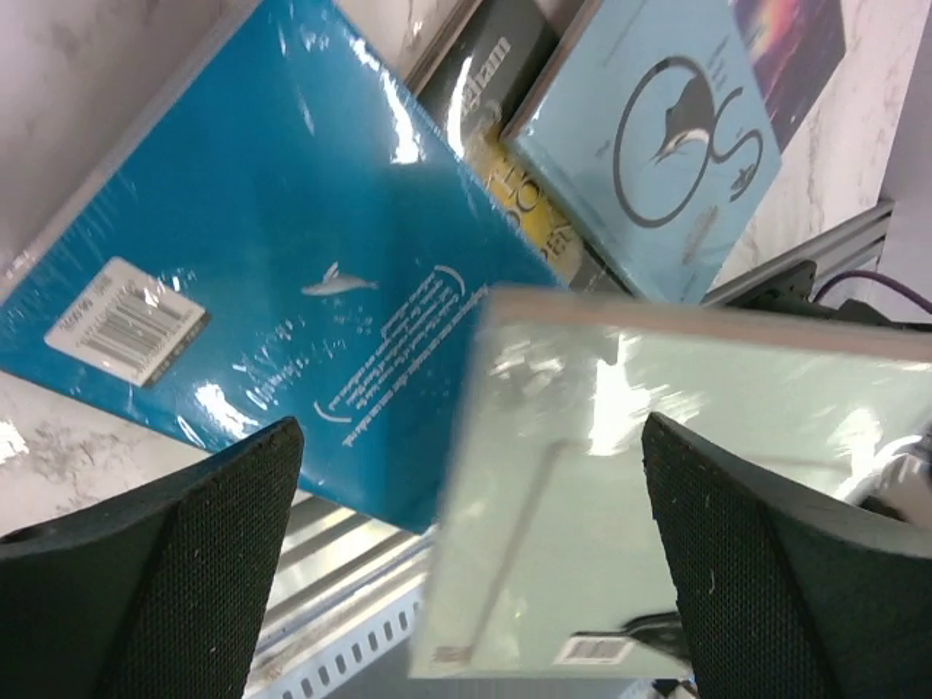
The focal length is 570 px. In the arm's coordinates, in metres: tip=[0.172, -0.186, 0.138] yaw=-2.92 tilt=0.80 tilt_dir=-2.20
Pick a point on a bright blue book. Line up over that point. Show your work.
Bright blue book: at (293, 254)
Where the gripper would land: (320, 329)
Error right in the image ≈ -0.008 m
Error up in the image ≈ 0.031 m
Image right, in the arm's axes = (cos(yaw), sin(yaw)) = (cos(-2.92), sin(-2.92)) = (-0.976, -0.220)
Image up, in the arm's axes = (-sin(yaw), cos(yaw)) = (0.220, -0.976)
Move = error right × image right + error up × image up = -0.008 × (-0.976, -0.220) + 0.031 × (0.220, -0.976) = (0.015, -0.028) m
New position = tip + move = (0.172, -0.186) + (0.015, -0.028) = (0.187, -0.214) m
Length of the move = √(0.015² + (-0.028)²) = 0.032 m
Already lined up (within 0.02 m)? 0.032 ≥ 0.02, so no
